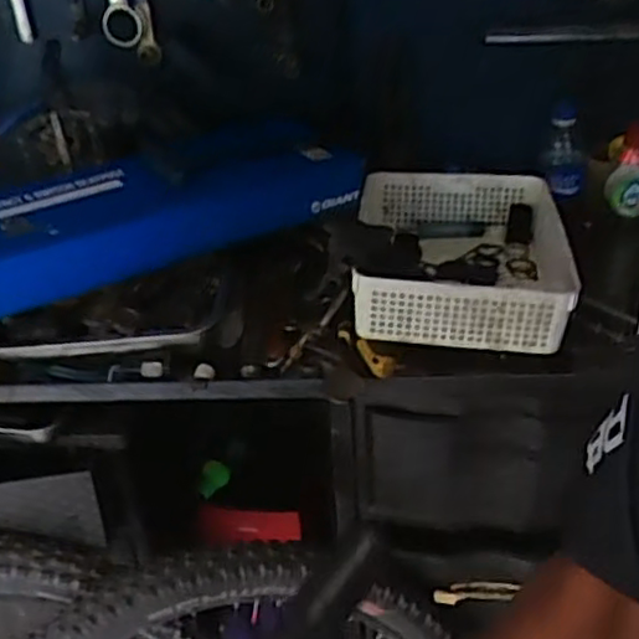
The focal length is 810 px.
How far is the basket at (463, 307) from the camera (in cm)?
102.9
